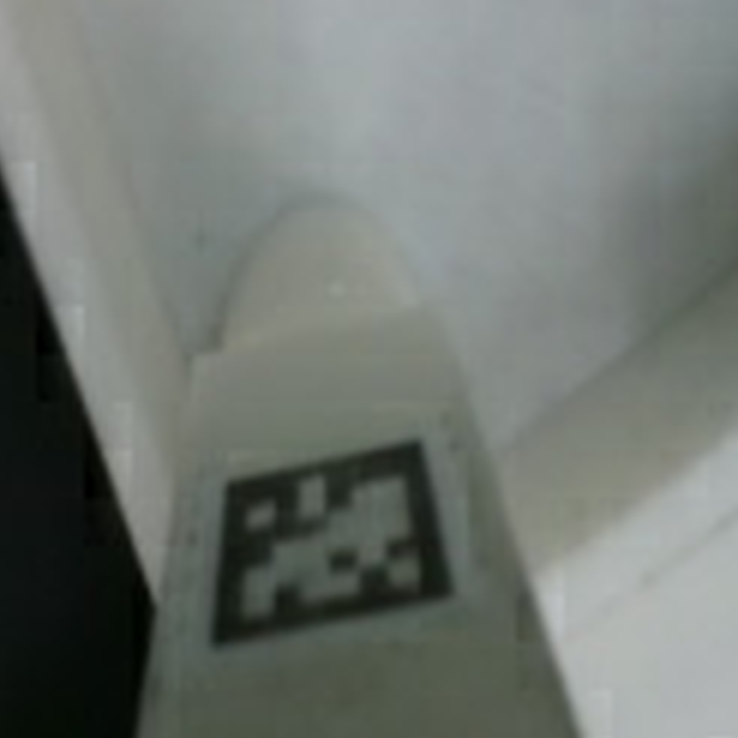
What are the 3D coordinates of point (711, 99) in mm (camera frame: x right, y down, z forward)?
(50, -22, 147)

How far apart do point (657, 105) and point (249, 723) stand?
0.100 metres

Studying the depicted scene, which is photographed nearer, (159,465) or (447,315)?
(159,465)

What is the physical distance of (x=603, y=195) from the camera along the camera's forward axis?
0.149m

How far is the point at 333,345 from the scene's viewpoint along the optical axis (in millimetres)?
112

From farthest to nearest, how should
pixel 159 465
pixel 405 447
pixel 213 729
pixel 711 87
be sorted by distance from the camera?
pixel 711 87, pixel 159 465, pixel 405 447, pixel 213 729

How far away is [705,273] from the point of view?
0.152 m

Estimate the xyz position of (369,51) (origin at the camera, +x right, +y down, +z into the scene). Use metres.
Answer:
(0.000, -0.026, 0.142)

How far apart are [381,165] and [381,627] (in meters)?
0.076

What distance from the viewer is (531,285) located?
151 millimetres

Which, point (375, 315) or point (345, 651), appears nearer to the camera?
point (345, 651)

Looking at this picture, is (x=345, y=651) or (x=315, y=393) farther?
(x=315, y=393)

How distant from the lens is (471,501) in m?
0.086

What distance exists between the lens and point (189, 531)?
8.8cm

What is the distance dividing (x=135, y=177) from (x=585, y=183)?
68 mm

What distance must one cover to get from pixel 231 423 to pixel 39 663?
73mm

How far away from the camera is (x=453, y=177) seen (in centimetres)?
14.6

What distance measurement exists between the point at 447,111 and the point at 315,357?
0.044 metres

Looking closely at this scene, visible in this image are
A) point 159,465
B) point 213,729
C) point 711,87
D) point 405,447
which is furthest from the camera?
point 711,87

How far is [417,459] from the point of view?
0.302ft

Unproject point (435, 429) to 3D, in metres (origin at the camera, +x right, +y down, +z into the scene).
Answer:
(0.007, 0.003, 0.096)

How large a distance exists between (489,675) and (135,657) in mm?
102

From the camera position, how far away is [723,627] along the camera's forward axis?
134 millimetres
